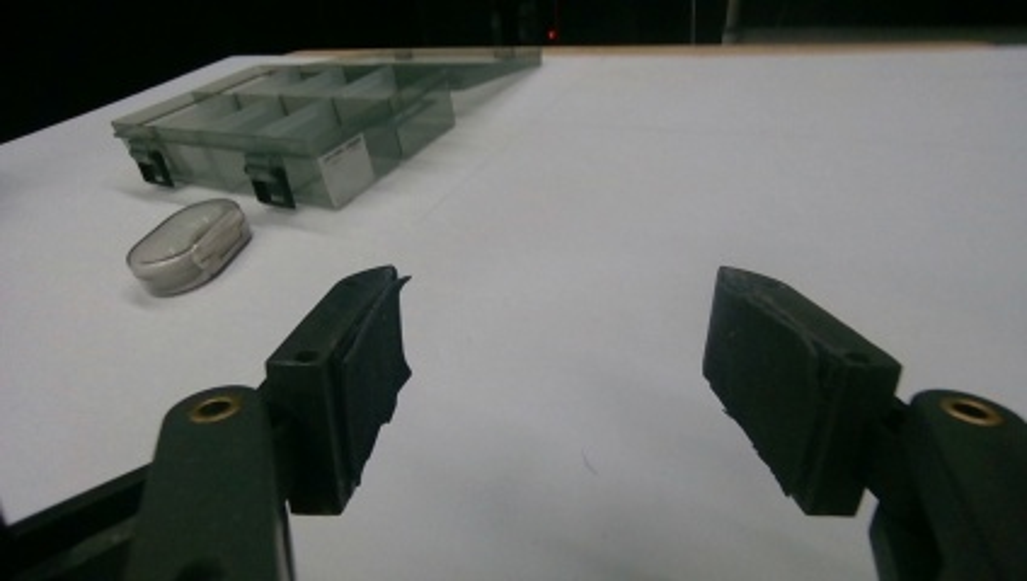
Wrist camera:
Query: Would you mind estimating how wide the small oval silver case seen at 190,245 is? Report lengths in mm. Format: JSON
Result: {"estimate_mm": 58}
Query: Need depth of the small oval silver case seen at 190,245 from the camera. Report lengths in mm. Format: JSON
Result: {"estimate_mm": 247}
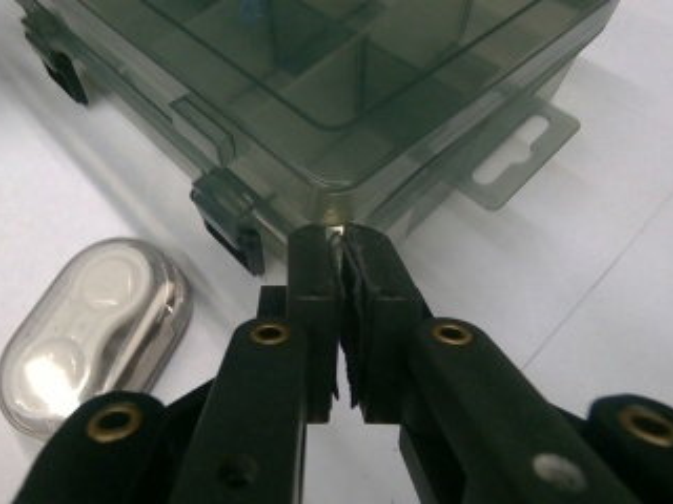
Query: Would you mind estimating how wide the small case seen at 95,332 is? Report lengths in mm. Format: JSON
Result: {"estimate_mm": 43}
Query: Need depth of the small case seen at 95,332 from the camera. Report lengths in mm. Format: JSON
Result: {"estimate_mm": 132}
